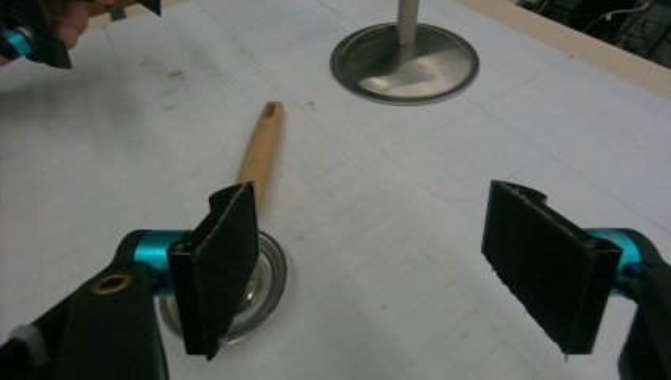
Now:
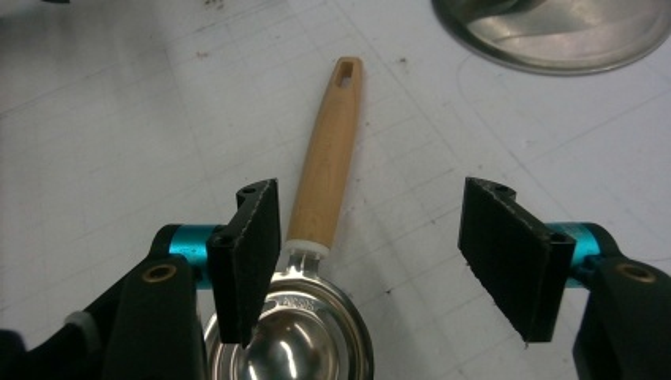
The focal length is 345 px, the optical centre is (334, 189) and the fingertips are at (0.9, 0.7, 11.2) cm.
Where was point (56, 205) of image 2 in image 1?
[47, 213]
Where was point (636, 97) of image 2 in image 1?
[458, 114]
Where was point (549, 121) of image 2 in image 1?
[406, 130]
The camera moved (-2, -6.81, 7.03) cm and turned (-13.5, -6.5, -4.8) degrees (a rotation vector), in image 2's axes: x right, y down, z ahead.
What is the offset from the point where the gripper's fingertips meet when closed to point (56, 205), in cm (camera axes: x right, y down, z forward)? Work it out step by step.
Match in image 1: (47, 213)
Lens distortion: small
With the camera's turn undone = (47, 213) rotated by (13.5, 6.5, 4.8) degrees = (106, 111)
Shift in y = 111 - 205 = -94 px
Pixels from centre = 111 - 189 = -78 px
Depth = (focal length · move down - pixels from centre · move ahead) / shift = (345 · (-6.81) - (-78) · 7.03) / (-94) = (-2349.45 - (-548.34)) / (-94) = -1801.11 / (-94) = 19.2 cm
Right of the camera ≈ -15.7 cm
Down from the camera ≈ 0.9 cm
From the fingertips = (right, down, depth) - fingertips = (-15.7, 0.9, 19.2) - (0.9, 0.7, 11.2) = (-16.6, 0.2, 8.0) cm
Is that point where the fingertips would close? no
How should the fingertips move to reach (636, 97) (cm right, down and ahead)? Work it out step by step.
Match in image 1: (458, 114)
Lens distortion: small
With the camera's turn undone = (458, 114) rotated by (13.5, 6.5, 4.8) degrees = (528, 30)
Shift in x = 528 - 636 = -108 px
Pixels from centre = 528 - 334 = 194 px
Depth = (focal length · move right - pixels from centre · move ahead) / shift = (345 · (-2) - 194 · 7.03) / (-108) = (-690 - 1363.82) / (-108) = -2053.82 / (-108) = 19.0 cm
Right of the camera ≈ 16.8 cm
Down from the camera ≈ -5.1 cm
From the fingertips = (right, down, depth) - fingertips = (16.8, -5.1, 19.0) - (0.9, 0.7, 11.2) = (15.9, -5.8, 7.8) cm
Is that point where the fingertips would close? no
